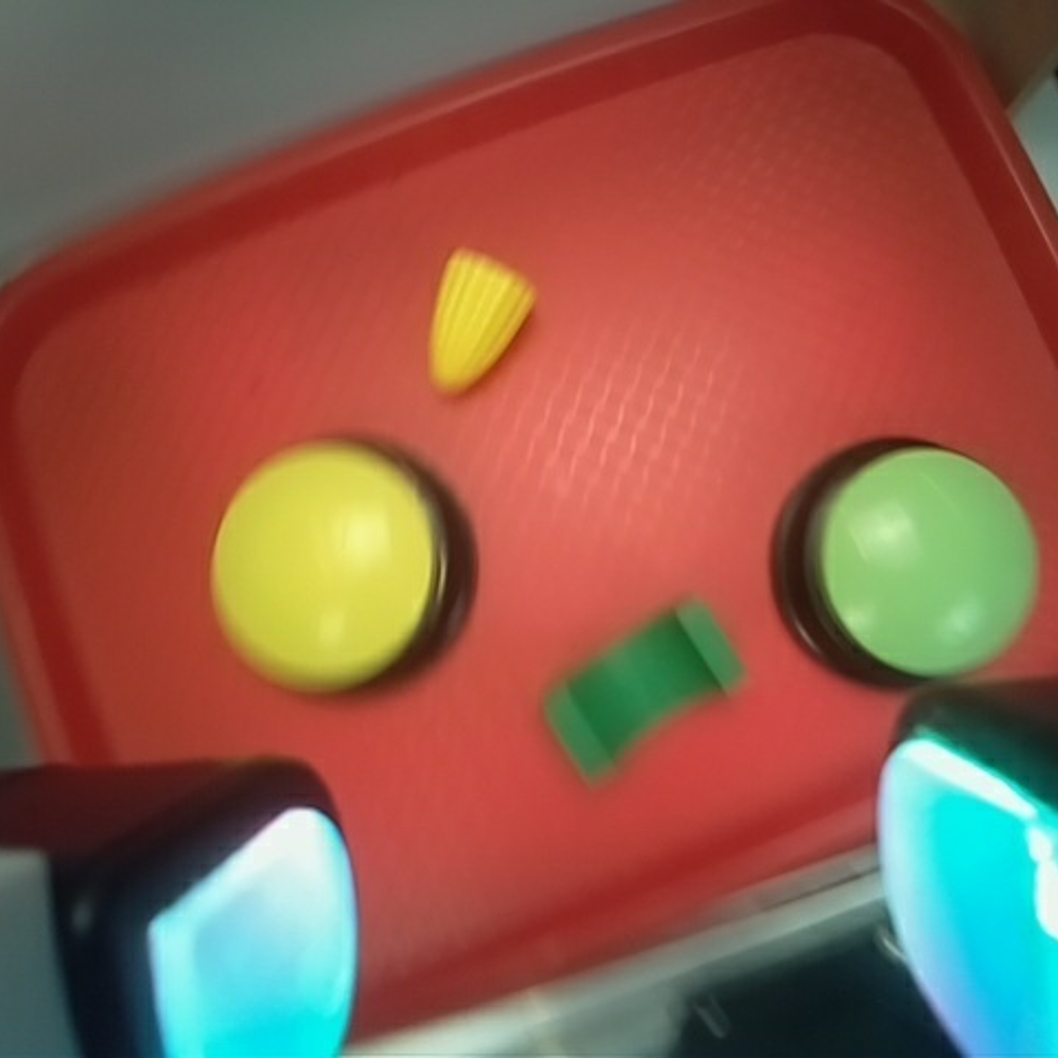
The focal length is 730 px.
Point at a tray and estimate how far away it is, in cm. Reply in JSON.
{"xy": [779, 221], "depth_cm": 26.8}
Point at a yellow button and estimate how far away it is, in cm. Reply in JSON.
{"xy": [329, 538], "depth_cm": 22.4}
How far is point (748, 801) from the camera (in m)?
0.246
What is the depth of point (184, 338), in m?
0.259
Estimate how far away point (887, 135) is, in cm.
27.5
